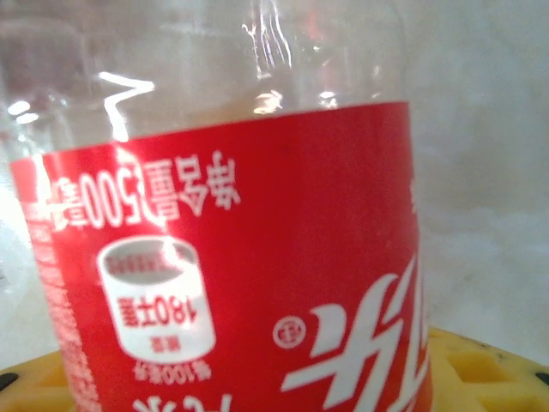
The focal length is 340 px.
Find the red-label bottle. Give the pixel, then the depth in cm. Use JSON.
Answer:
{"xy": [232, 267], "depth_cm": 4.5}

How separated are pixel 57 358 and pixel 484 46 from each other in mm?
159

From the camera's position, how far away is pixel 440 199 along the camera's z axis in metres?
0.129

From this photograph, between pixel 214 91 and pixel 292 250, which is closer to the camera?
pixel 292 250

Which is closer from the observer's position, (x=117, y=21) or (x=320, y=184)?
(x=320, y=184)

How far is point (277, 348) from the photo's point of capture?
47mm

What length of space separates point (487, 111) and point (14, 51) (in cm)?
16.9

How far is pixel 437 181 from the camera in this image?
0.128 m

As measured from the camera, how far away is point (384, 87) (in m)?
0.121

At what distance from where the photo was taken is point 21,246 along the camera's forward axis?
0.116 metres

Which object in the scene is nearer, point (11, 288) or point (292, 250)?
point (292, 250)

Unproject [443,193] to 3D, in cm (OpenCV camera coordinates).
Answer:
(6.5, -0.6, 12.9)

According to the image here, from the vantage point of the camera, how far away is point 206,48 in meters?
0.115

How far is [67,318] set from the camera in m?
0.051

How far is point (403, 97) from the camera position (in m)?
0.122

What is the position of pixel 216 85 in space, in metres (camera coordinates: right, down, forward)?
(-0.020, -0.043, 0.117)

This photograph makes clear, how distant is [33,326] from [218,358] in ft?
0.367

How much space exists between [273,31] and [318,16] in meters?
0.016
